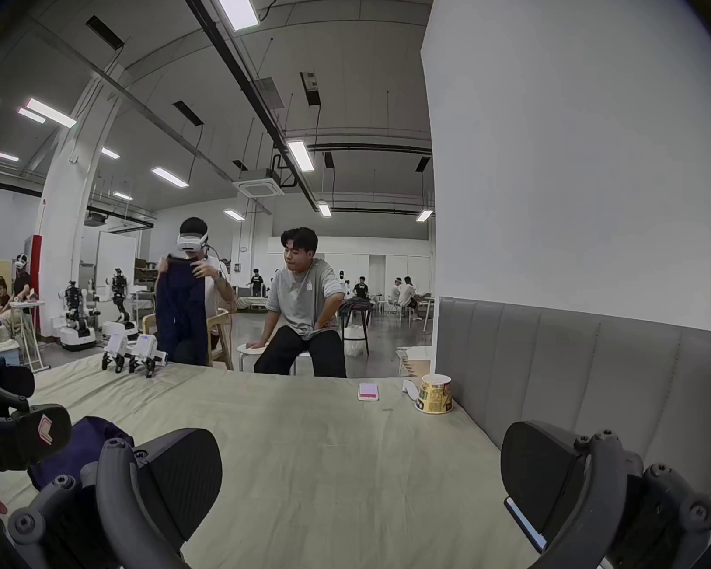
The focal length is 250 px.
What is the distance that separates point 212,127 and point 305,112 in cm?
254.8

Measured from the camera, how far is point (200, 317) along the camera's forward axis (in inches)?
48.98

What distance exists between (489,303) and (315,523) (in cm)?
69.9

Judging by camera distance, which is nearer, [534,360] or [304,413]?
[534,360]

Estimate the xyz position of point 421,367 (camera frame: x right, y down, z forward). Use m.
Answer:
(0.746, 0.921, 2.625)

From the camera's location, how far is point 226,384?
0.870 m

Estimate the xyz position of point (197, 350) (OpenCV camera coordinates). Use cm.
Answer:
(-90.8, 36.1, 121.2)

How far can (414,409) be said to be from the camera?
2.477 ft

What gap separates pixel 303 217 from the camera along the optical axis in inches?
326.91

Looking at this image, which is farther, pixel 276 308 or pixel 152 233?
pixel 152 233

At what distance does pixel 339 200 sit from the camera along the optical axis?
848.6 cm

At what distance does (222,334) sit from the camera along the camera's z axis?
1.474m

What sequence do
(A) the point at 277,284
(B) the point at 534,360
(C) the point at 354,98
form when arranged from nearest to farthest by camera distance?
(B) the point at 534,360 < (A) the point at 277,284 < (C) the point at 354,98

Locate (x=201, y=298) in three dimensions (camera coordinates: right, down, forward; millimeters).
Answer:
(-883, 63, 1258)

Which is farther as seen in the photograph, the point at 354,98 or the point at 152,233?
the point at 152,233

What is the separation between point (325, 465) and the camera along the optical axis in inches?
18.16

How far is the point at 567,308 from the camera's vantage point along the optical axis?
383 millimetres

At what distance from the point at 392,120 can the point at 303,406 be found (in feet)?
20.890

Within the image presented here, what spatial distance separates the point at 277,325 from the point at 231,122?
6.194 m

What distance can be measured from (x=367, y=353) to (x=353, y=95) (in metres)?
5.315

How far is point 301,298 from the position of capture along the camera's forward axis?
1582 mm

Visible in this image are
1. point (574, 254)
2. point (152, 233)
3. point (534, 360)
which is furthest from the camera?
point (152, 233)

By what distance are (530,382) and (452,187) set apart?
104.8 cm
